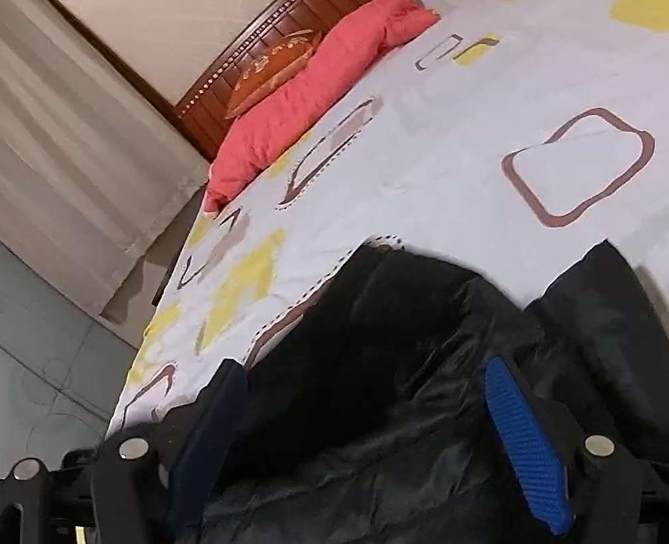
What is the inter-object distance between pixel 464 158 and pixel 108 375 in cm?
242.3

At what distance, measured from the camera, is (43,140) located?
5.040 feet

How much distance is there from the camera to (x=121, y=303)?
2279mm

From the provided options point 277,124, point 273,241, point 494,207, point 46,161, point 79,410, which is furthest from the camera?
point 79,410

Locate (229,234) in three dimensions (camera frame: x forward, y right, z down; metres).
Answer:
(0.923, -0.242, -0.084)

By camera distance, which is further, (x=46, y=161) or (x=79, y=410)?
(x=79, y=410)

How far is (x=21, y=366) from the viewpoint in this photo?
1.712m

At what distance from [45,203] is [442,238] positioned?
2241 millimetres

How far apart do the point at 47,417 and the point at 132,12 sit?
197.8cm

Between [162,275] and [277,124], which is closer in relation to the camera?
[277,124]

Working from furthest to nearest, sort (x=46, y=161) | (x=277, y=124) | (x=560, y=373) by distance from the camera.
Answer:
(x=46, y=161)
(x=277, y=124)
(x=560, y=373)

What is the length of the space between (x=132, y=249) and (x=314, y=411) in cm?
199.5

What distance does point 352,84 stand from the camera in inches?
39.75

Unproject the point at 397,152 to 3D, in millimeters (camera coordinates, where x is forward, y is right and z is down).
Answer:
(522, 81, -157)

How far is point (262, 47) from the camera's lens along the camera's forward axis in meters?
1.423

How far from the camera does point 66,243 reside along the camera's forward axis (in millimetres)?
1967

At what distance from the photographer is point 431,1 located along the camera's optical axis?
3.440 feet

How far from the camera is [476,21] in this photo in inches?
26.18

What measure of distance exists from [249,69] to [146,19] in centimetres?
67.9

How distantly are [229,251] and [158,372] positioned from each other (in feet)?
0.927

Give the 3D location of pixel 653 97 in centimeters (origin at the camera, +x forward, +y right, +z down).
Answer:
(23.4, 25.3, -13.9)

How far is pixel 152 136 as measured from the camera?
1589 millimetres
